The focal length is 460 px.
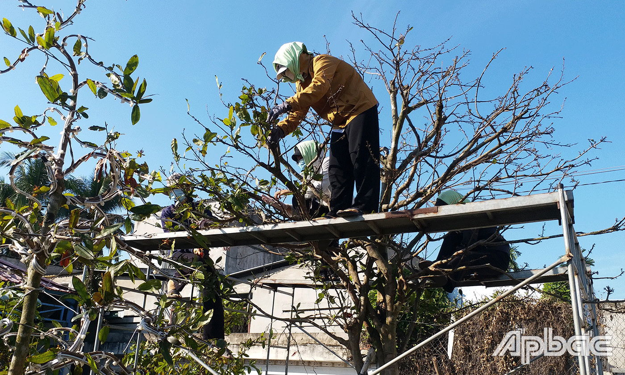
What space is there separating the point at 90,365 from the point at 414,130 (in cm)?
361

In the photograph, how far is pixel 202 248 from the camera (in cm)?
355

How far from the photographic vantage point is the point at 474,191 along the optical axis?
4441 mm

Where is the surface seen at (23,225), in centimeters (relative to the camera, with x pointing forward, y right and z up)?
(219, -138, -18)

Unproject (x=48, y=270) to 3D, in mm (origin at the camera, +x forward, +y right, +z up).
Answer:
(14852, -8567, -2687)

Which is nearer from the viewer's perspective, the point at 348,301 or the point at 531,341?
the point at 348,301

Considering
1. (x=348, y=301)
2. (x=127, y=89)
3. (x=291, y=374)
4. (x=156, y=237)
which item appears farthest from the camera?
(x=291, y=374)

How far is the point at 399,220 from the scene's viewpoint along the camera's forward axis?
113 inches

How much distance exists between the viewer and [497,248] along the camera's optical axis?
13.8 ft

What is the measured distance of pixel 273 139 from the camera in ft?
10.4

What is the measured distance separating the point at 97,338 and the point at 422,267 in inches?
109

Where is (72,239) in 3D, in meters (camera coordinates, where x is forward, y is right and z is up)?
(2.01, -1.06, -0.23)

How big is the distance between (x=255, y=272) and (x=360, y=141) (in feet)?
24.4

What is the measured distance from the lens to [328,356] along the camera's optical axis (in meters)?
7.44

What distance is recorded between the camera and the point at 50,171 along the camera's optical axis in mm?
1983

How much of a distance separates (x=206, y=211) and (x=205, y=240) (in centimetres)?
143

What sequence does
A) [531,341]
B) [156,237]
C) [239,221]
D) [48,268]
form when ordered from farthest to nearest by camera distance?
[48,268], [531,341], [239,221], [156,237]

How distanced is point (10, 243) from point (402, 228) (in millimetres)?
2156

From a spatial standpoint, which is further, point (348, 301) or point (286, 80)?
point (348, 301)

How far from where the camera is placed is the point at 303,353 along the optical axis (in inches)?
305

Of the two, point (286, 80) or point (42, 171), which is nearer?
point (286, 80)

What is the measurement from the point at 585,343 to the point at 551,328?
17.6 ft

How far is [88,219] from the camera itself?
2.67 m
